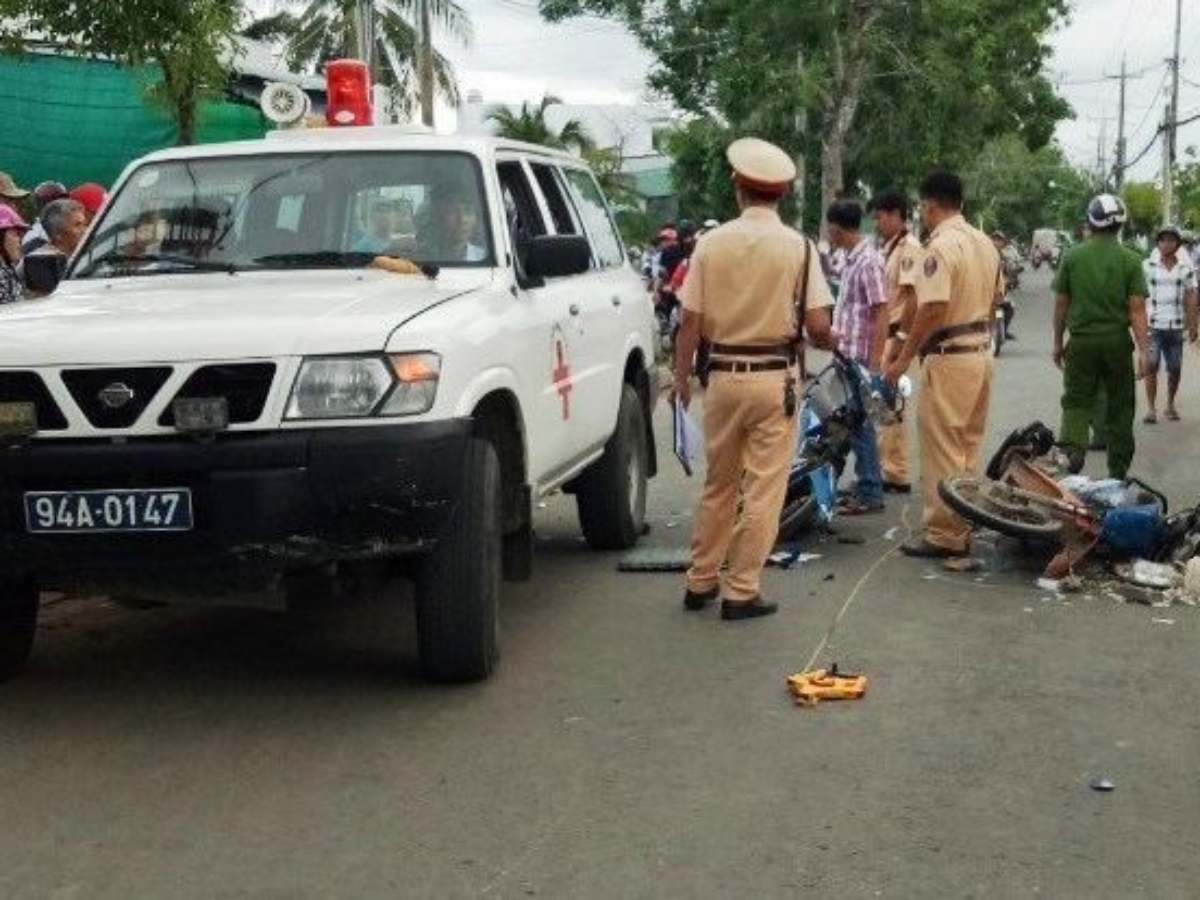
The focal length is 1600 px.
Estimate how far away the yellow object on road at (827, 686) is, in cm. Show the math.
Edges: (786, 688), (868, 679)
Actual size ≈ 27.8 cm
Apparent size = √((868 − 786)² + (688 − 679)²) = 82 px
Distance from the camera = focal length × actual size ÷ apparent size = 1600 × 27.8 ÷ 82 = 542.4 cm
